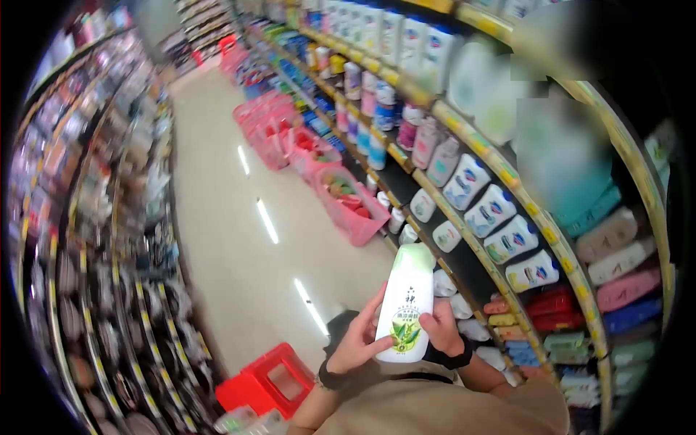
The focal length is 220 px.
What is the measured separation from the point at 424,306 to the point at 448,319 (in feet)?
0.17

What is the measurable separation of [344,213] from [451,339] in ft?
3.29

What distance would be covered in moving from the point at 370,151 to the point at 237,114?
129.6 cm

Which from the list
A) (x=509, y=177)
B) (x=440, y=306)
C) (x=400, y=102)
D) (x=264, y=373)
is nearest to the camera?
(x=440, y=306)

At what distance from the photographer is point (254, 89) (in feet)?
6.20

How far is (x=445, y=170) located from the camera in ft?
2.08

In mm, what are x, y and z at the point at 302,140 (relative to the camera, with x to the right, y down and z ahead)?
(-295, -499, 1456)

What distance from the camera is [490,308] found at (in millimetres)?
768

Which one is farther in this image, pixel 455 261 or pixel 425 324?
pixel 455 261

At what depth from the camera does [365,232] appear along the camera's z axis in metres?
1.30

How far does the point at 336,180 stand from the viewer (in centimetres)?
127.7

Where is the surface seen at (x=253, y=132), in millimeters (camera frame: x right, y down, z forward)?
(-709, -617, 1518)

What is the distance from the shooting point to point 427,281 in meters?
0.25

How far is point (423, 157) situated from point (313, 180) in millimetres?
840

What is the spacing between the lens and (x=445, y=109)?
0.48 m

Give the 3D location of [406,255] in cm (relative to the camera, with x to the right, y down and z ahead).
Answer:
(7.2, 5.1, 25.7)

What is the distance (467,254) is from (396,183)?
1.544 ft

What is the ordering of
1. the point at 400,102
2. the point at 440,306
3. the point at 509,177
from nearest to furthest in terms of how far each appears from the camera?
the point at 440,306 → the point at 509,177 → the point at 400,102

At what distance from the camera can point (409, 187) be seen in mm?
976

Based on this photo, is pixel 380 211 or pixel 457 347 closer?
pixel 457 347

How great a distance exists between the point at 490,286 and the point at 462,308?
178 millimetres

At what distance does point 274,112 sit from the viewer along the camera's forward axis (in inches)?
62.00

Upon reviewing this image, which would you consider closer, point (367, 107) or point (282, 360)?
point (367, 107)
